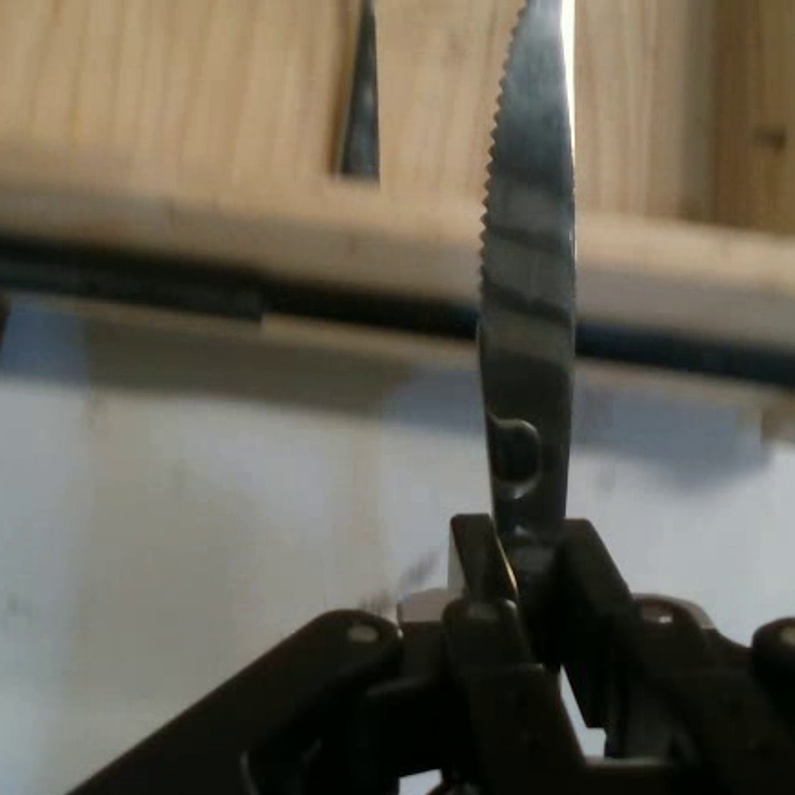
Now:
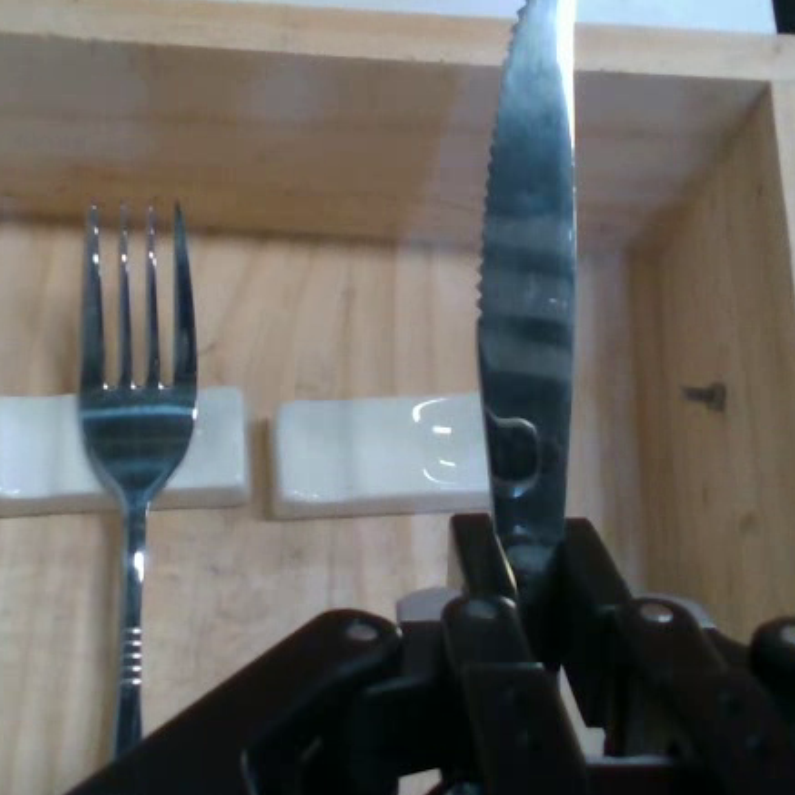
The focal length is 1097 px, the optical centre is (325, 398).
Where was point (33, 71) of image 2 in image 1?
out of view
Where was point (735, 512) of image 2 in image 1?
out of view
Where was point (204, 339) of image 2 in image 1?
out of view
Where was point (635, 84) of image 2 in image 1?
out of view
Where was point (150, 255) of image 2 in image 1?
out of view
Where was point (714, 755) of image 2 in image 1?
on the gripper
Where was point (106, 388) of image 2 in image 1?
out of view
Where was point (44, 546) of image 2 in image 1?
out of view
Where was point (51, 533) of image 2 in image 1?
out of view
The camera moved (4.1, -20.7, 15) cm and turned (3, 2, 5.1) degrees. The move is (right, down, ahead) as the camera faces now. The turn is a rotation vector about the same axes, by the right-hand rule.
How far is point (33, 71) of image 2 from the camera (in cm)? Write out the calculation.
Match in image 1: out of view, so can't triangulate
Depth ~ 29.6 cm
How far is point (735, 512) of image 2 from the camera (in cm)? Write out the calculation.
Match in image 1: out of view, so can't triangulate
Depth ~ 28.6 cm
